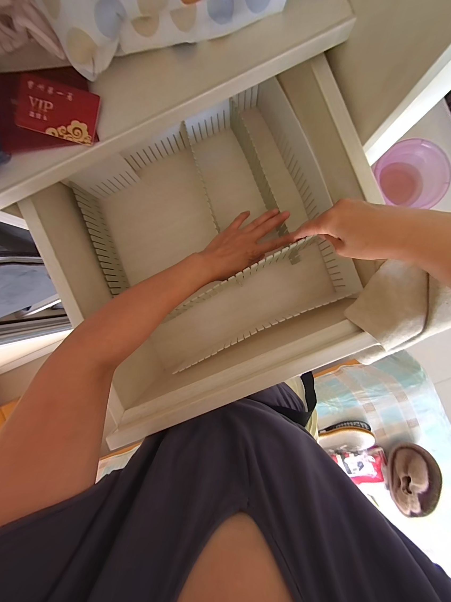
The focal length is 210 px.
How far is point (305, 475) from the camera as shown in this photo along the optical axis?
21.5cm

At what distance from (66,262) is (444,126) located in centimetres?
193.3

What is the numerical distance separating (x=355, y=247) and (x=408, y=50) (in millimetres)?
178

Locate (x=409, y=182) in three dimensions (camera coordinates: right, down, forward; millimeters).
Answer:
(972, -625, 1110)

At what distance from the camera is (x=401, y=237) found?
0.20 meters

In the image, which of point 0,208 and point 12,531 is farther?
point 0,208

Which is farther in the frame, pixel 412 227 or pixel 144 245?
pixel 144 245

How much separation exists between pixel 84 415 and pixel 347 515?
24.4 cm

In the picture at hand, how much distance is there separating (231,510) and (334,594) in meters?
0.09

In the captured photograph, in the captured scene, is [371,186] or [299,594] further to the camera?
[371,186]

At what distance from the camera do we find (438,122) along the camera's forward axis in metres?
1.19

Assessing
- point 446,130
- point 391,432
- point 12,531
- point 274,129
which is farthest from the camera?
point 446,130

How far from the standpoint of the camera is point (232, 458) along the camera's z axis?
0.25 m

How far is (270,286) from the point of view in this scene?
0.45 meters

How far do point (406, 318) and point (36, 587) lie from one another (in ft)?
1.23

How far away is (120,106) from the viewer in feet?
0.79

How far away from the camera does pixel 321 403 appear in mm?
764

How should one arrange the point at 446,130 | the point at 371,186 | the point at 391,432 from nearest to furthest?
1. the point at 371,186
2. the point at 391,432
3. the point at 446,130

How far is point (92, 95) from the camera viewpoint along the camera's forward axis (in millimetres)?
234

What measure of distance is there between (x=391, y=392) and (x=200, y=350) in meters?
0.72

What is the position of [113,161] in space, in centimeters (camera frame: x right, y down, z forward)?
(-19.6, -24.5, 36.8)

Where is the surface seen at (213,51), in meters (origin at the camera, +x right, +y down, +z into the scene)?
(-0.013, -0.284, 0.239)

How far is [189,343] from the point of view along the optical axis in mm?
452
